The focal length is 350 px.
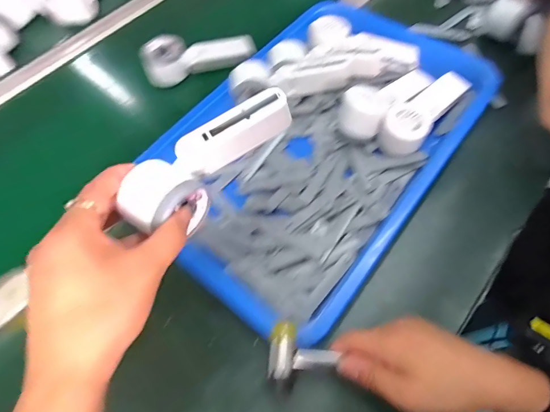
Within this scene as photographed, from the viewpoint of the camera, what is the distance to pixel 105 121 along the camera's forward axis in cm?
63.3

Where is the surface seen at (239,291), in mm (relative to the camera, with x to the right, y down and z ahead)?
(-36, 92, 394)

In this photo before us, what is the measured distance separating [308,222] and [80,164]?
421mm

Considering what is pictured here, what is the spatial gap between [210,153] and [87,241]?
0.389 ft

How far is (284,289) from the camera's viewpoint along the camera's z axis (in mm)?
398

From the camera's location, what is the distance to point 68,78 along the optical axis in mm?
591

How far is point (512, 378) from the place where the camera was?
28.7 centimetres

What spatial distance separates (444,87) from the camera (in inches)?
18.64

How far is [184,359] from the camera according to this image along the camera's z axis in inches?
14.93

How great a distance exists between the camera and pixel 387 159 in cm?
44.7

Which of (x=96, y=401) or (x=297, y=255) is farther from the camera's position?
(x=297, y=255)

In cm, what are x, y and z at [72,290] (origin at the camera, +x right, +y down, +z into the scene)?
(-11.7, 4.9, 22.2)

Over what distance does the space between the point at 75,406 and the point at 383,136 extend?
15.89 inches

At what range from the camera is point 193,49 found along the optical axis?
1.925ft

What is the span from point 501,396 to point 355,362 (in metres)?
0.120

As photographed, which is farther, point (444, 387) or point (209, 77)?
point (209, 77)

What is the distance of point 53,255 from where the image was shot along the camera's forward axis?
8.91 inches

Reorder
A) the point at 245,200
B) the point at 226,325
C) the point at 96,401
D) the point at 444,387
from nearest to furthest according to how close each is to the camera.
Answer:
the point at 96,401 → the point at 444,387 → the point at 226,325 → the point at 245,200

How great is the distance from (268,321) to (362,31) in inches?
18.21

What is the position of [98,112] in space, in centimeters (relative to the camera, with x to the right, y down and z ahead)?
(-29.5, -16.1, 62.6)

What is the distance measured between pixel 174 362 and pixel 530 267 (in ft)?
1.664

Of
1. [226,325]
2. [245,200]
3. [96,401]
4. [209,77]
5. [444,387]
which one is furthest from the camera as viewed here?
[209,77]

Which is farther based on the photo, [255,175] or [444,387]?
[255,175]
